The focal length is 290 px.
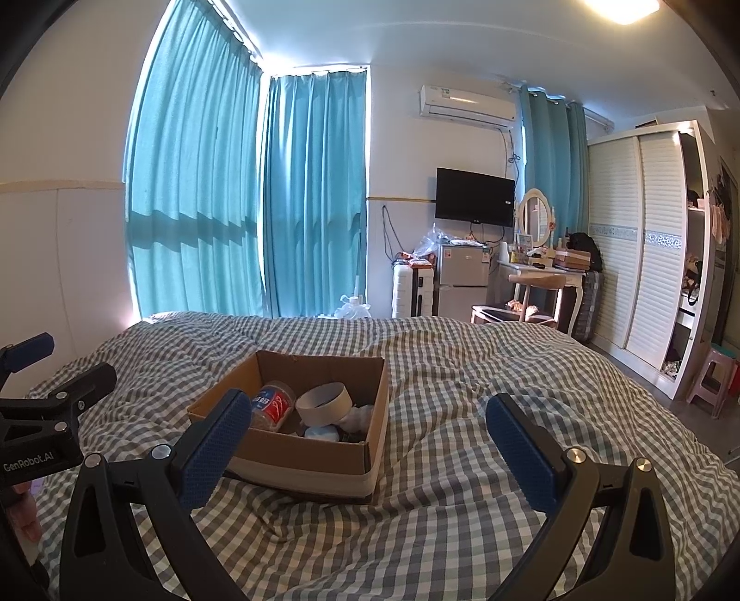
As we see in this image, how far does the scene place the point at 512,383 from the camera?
45.9 cm

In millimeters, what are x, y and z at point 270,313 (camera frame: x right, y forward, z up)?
(-927, 2542, -22)

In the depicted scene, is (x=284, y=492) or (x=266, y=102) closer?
(x=284, y=492)

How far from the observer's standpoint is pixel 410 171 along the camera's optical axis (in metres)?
2.213

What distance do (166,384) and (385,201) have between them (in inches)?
88.03

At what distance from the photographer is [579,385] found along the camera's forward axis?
1.302 ft

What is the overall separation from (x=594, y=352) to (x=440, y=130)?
2.330 meters

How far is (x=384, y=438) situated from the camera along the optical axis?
0.363 metres

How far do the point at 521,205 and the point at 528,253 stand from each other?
0.456 m

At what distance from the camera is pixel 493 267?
229.1 cm

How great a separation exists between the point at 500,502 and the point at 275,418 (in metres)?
0.318

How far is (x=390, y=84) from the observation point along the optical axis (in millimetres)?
1974

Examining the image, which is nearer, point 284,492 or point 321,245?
point 284,492

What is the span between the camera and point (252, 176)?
79.67 inches

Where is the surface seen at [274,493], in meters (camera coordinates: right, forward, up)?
(-0.116, 0.279, -0.221)

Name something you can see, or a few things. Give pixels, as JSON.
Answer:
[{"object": "pink stool", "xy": [710, 379]}]

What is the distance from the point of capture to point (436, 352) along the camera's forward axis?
617mm

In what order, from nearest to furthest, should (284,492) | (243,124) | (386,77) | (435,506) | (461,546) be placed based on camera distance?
(461,546)
(435,506)
(284,492)
(243,124)
(386,77)
